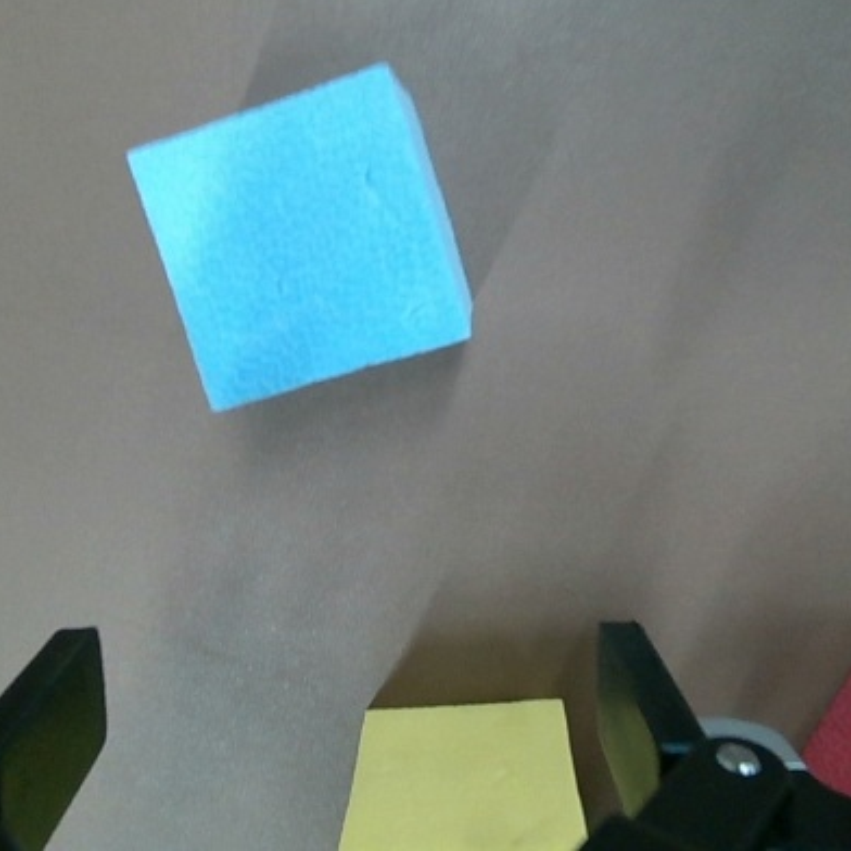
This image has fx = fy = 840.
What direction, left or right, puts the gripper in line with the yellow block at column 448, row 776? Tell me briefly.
It's right for the yellow block at column 448, row 776.
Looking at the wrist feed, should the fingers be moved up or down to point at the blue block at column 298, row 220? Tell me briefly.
Looks like up.
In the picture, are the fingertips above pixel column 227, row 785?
Yes.
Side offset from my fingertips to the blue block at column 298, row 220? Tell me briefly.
From here, 1.2 cm to the left.
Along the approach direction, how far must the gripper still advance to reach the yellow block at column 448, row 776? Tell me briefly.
5.1 cm.
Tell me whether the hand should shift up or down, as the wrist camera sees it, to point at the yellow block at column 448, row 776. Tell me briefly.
Should be down.
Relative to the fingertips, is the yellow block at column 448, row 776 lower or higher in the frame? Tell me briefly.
In the frame, the yellow block at column 448, row 776 appears lower than the fingertips.
